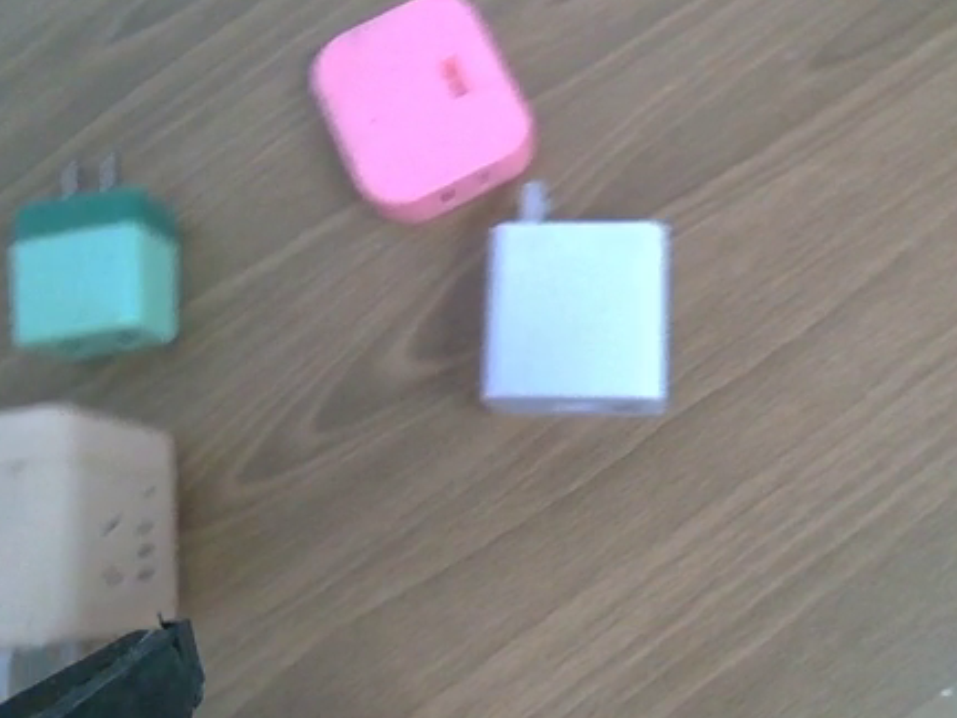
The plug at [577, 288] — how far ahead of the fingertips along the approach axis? 15.3 centimeters
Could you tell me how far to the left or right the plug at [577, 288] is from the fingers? Left: 0.4 centimeters
